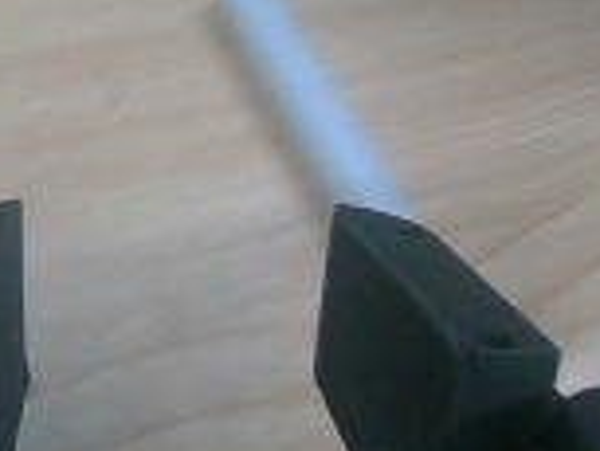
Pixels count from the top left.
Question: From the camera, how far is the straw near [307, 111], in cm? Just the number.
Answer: 18.5

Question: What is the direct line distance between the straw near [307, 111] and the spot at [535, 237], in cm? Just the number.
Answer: 5.3

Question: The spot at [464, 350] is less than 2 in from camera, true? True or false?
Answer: False.

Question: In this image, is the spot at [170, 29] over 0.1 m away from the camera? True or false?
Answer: True.

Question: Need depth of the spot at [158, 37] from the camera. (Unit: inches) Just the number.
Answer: 7.6

